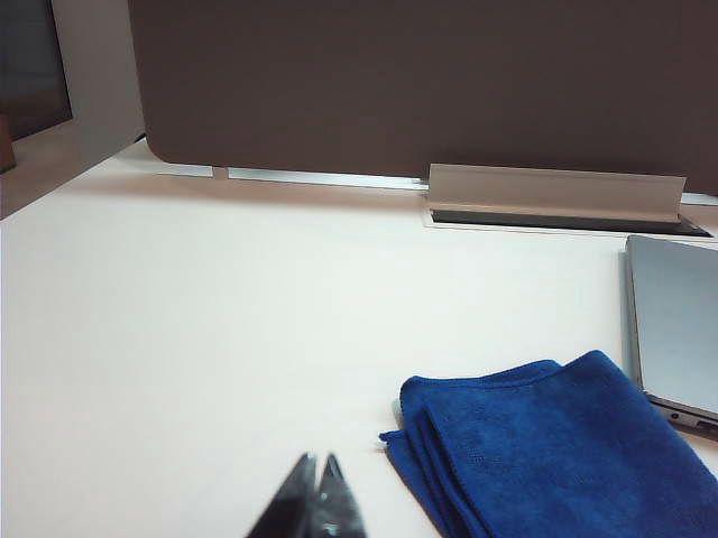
What distance is the spot at pixel x=594, y=90 from the camera at? Roughly is fine. Reply in plain English.

It's roughly 701 mm from the lens.

Please tell me the depth of the spot at pixel x=615, y=274 as seen from the camera. Roughly is fine. Reply in plain English.

The spot at pixel x=615, y=274 sits about 559 mm away.

What distance separates the spot at pixel x=164, y=163 from the camera? Roughly is fine. Reply in plain English.

Approximately 841 mm.

In terms of depth, which comes first from the camera: the spot at pixel x=88, y=360 or the spot at pixel x=412, y=75? Reply in plain English.

Going with the spot at pixel x=88, y=360.

Not the pixel distance, the real one: how far is the spot at pixel x=164, y=163 from the spot at pixel x=412, y=75? Roughly is fine. Reply in plain English.

Close to 430 mm.

